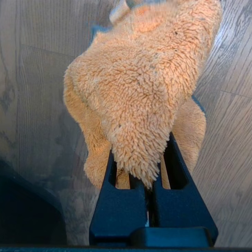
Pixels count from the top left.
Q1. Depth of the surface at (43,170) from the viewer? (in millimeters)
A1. Its depth is about 533mm.

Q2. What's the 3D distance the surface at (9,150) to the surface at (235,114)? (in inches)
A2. About 19.4in, straight-line.

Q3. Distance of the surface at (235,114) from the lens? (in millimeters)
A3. Estimated at 437mm.

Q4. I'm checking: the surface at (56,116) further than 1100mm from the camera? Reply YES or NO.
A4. NO.

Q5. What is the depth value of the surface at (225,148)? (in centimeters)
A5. It's about 47.4cm away.

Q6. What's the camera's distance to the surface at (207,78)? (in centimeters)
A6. Its depth is about 40.8cm.

